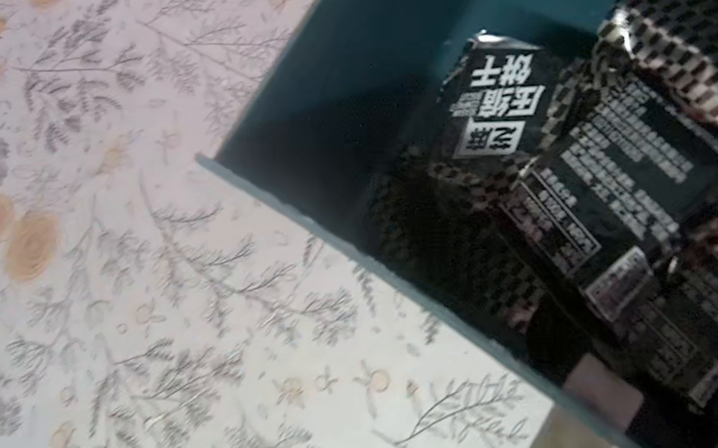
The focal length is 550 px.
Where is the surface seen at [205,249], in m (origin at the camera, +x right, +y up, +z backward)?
(-0.077, -0.011, -0.304)

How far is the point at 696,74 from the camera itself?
0.131m

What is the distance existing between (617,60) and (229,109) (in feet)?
0.751

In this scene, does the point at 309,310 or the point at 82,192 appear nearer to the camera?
the point at 309,310

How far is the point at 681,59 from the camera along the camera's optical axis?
133 mm

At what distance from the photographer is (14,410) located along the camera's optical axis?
32.9cm

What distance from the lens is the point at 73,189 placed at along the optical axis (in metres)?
0.356

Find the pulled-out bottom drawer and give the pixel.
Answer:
(339, 65)

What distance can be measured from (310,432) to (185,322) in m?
0.088

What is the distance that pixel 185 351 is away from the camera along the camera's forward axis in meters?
0.293

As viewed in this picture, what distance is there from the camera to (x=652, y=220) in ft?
0.441

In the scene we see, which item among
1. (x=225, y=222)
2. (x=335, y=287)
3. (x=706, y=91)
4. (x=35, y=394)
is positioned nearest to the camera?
(x=706, y=91)

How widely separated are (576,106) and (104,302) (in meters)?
0.269

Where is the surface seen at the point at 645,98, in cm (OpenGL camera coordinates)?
(7.9, 3.2, -14.1)

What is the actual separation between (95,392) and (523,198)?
0.252 meters

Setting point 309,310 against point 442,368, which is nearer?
point 442,368

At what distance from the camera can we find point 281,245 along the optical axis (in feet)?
0.936

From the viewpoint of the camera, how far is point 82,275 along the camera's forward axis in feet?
1.098
